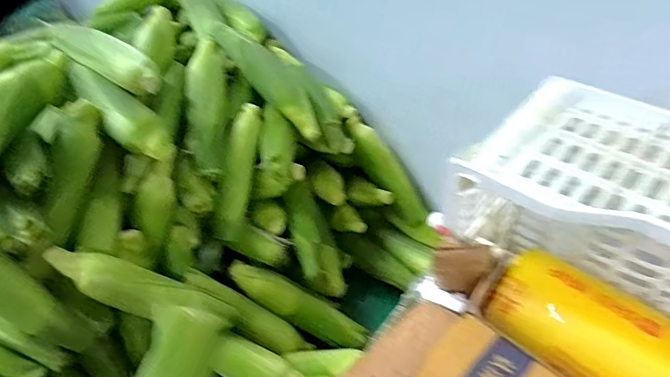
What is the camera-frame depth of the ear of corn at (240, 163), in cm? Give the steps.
Opposite edges: (250, 103), (226, 241)
Physical size parallel to the image plane: about 21.1 cm
Apparent size = sqrt((250 - 226)^2 + (241 - 103)^2) = 140 px
Focal length: about 450 px
Distance = focal length * physical size / apparent size = 450 * 21.1 / 140 = 67.8 cm
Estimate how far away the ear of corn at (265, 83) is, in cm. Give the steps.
Opposite edges: (215, 23), (319, 138)
Physical size parallel to the image plane: about 24.6 cm
Apparent size = sqrt((319 - 215)^2 + (138 - 23)^2) = 155 px
Distance = focal length * physical size / apparent size = 450 * 24.6 / 155 = 71.4 cm
